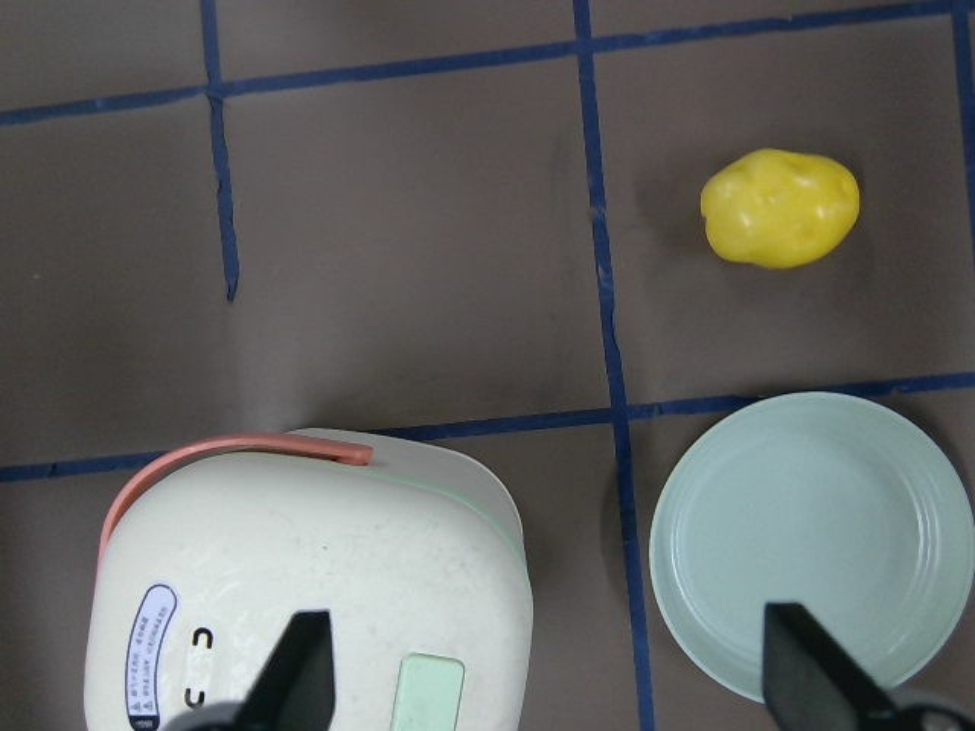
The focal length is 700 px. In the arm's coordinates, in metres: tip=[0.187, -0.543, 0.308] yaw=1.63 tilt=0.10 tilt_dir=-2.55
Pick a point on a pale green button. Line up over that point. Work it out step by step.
Pale green button: pixel (431, 681)
Spot straight below the gripper: (534, 449)
Error right in the picture ≈ -0.044 m
Error up in the picture ≈ -0.070 m
Picture right, in the arm's axes = (cos(yaw), sin(yaw)) = (cos(1.63), sin(1.63)) = (-0.059, 0.998)
Picture up, in the arm's axes = (-sin(yaw), cos(yaw)) = (-0.998, -0.059)
Move = error right × picture right + error up × picture up = -0.044 × (-0.059, 0.998) + (-0.070) × (-0.998, -0.059) = (0.072, -0.040) m
New position = tip + move = (0.187, -0.543) + (0.072, -0.040) = (0.259, -0.583) m
Distance to move = √(0.072² + (-0.040)²) = 0.082 m
Already lined up (within 0.02 m)? 0.082 ≥ 0.02, so no
